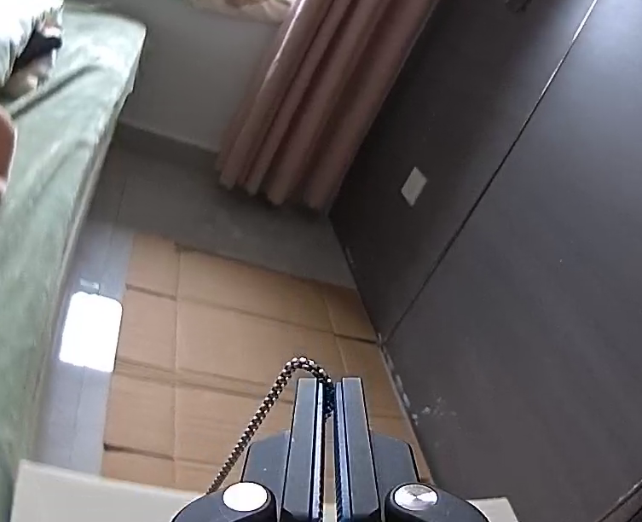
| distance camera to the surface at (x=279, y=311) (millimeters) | 1343 |
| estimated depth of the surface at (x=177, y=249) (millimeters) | 1364 |
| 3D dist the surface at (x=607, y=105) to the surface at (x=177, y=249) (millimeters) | 1089 |
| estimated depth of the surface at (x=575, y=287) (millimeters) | 872 |
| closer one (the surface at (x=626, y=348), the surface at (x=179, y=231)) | surface at (x=626, y=348) |
